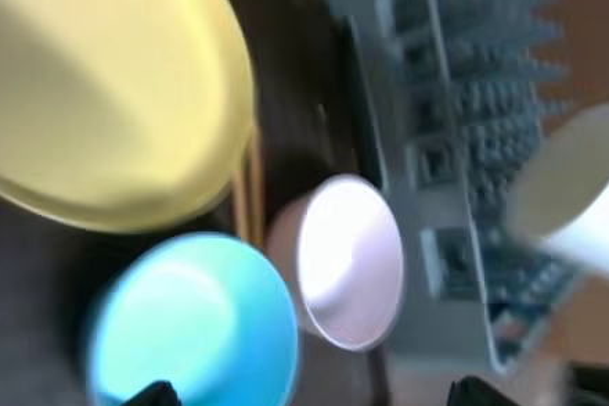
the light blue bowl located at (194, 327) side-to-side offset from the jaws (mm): 70 to the left
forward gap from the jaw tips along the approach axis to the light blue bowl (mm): 150
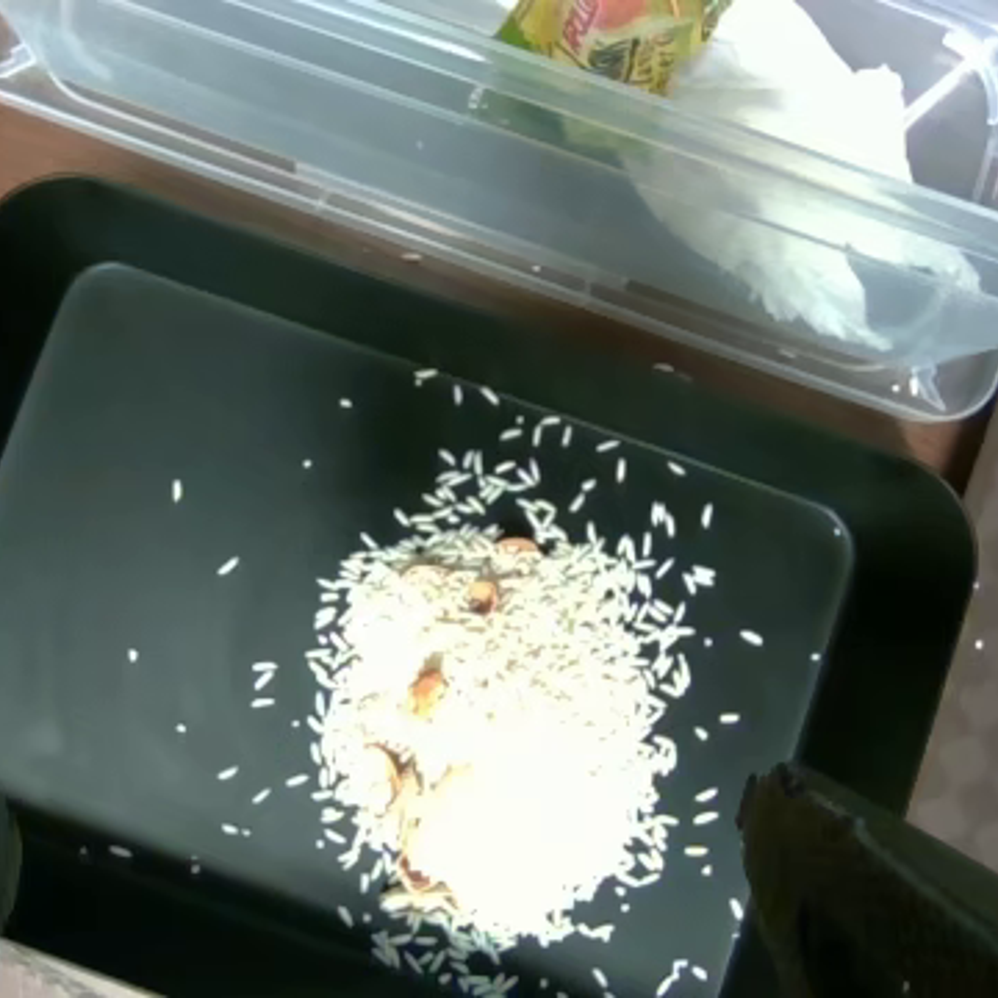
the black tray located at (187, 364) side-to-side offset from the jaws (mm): 54 to the left
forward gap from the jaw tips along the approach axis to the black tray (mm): 187
